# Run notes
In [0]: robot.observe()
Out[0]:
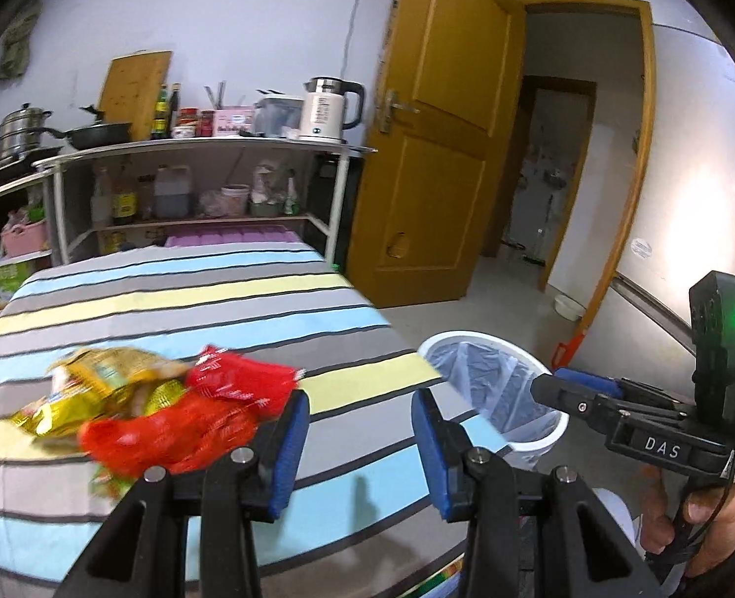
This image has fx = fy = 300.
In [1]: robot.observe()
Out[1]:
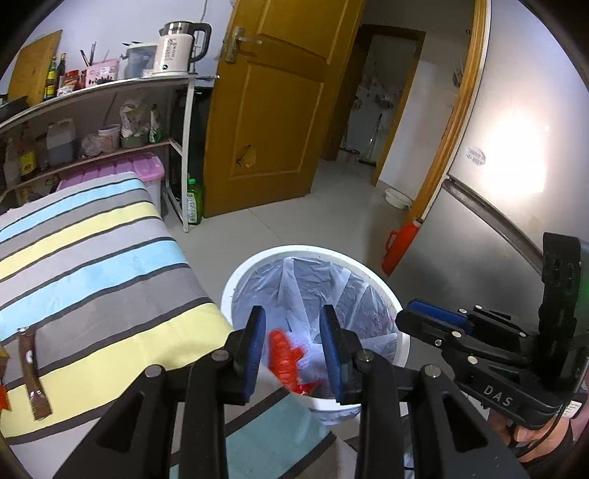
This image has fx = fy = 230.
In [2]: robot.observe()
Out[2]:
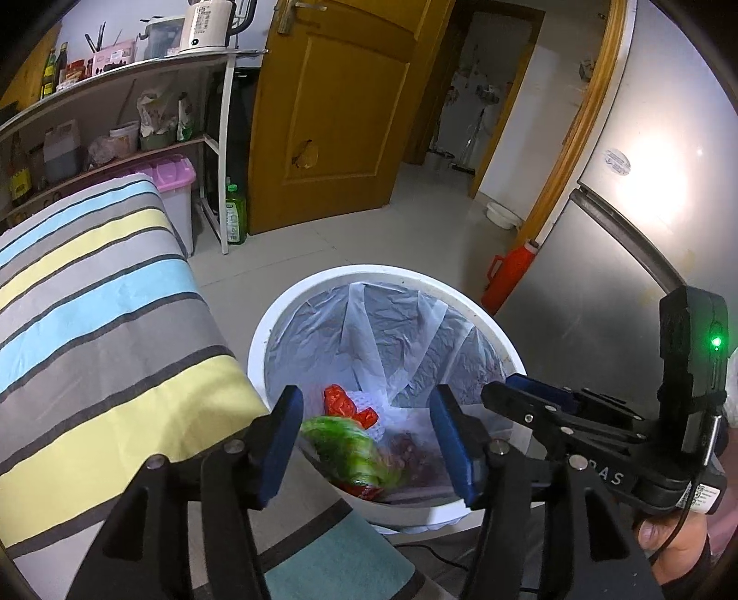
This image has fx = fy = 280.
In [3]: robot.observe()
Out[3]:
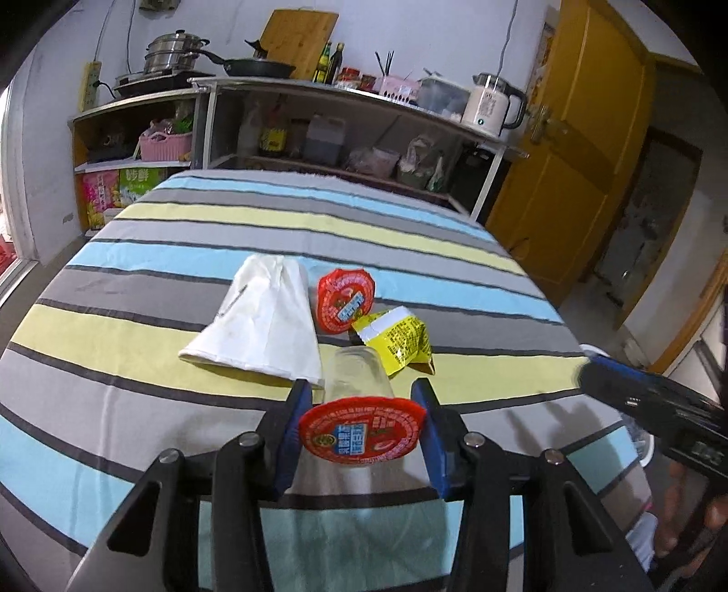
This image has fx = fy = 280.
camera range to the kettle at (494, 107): 662 mm
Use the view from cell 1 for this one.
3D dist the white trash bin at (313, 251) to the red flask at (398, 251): 823 mm
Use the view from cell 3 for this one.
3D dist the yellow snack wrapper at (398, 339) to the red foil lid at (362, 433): 79 mm
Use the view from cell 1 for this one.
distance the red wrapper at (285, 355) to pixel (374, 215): 1598 mm
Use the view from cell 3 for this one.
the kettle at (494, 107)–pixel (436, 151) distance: 397 mm
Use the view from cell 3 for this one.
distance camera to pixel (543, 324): 280 mm
